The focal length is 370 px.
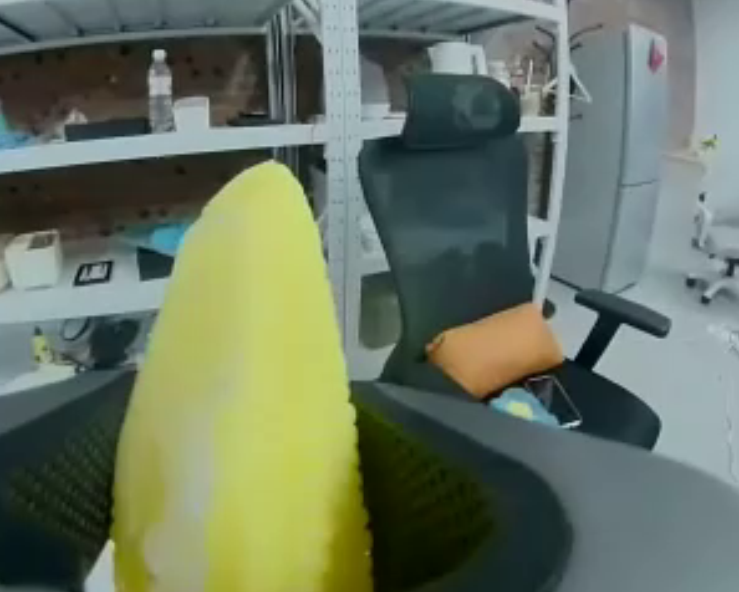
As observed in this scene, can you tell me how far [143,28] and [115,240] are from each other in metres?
0.821

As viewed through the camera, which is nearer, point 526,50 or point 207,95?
point 207,95

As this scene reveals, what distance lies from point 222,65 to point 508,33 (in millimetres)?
1523

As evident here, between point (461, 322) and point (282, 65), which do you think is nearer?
point (461, 322)

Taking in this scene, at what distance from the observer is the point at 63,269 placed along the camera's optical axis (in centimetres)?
89.6

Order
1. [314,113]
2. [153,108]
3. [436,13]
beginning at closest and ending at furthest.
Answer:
1. [153,108]
2. [436,13]
3. [314,113]

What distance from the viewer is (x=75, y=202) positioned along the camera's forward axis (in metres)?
1.156

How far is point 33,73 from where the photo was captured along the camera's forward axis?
858mm

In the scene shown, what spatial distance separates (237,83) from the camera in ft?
4.214

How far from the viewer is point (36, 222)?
1.105 m

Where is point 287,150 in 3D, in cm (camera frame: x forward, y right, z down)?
(142.9, -31.7, -59.0)

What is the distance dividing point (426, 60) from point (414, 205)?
125.5 cm

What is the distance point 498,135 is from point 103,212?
143.9 centimetres

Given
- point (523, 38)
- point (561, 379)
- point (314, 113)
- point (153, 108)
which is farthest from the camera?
point (523, 38)

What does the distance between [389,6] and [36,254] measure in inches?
55.76

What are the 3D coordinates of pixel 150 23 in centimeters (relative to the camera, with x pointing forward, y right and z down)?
(89.6, -70.6, -92.0)

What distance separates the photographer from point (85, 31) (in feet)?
2.692

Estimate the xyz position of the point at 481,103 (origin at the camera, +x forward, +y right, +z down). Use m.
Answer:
(0.807, 0.278, -0.421)

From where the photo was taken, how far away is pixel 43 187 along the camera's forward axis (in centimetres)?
106.3

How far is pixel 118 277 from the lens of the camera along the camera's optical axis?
92.3 cm

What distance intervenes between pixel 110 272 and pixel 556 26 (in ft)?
5.822

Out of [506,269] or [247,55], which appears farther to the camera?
[247,55]

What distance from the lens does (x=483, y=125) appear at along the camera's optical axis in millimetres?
833
